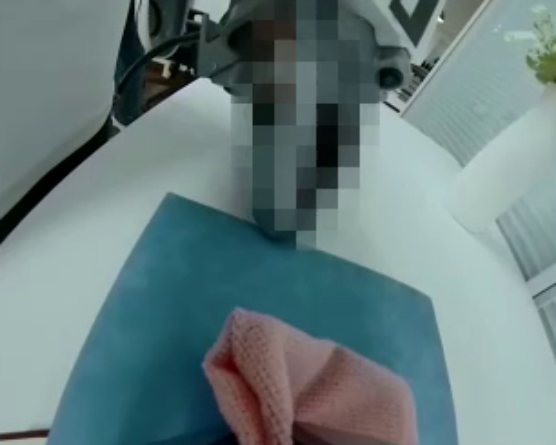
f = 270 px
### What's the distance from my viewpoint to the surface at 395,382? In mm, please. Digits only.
109

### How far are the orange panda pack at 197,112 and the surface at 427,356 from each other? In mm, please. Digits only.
Not in the image

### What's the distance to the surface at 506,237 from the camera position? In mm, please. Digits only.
486

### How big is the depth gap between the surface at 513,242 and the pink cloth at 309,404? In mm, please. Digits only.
369

